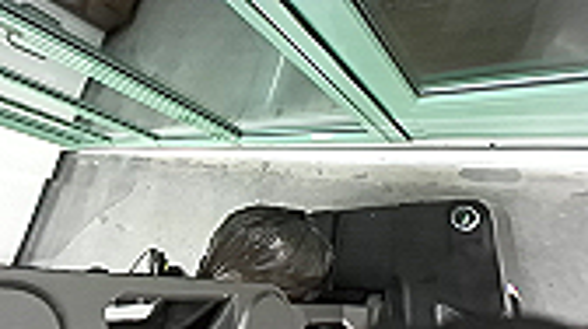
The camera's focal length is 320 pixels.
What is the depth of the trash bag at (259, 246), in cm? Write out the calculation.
Actual size ≈ 24.8 cm
Edges: (213, 236), (329, 262)
Size in pixels = sqrt((329 - 213)^2 + (262 - 236)^2) = 119 px
Depth = focal length * actual size / size in pixels = 320 * 24.8 / 119 = 66.7 cm
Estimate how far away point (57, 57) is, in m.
1.08
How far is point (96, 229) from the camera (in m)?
2.53
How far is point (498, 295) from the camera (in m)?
0.65
